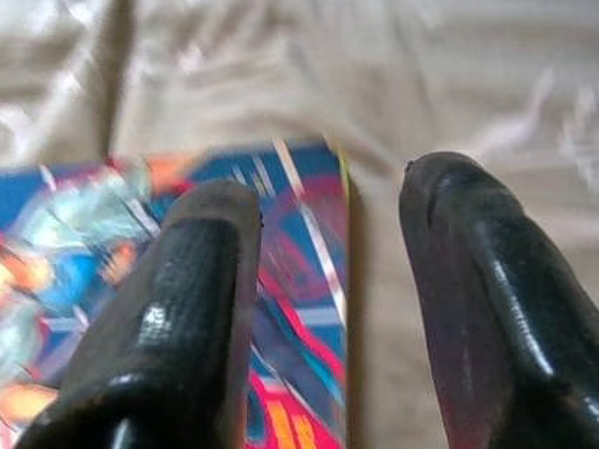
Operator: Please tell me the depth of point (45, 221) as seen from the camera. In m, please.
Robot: Roughly 0.275m from the viewpoint.
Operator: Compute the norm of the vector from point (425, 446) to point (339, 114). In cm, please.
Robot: Approximately 15.2cm.
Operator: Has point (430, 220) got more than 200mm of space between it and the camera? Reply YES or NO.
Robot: NO.
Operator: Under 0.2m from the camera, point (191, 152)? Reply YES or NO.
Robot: NO.
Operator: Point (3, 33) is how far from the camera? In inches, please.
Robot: 13.0in, roughly.
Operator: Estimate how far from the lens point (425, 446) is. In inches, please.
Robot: 8.3in or so.
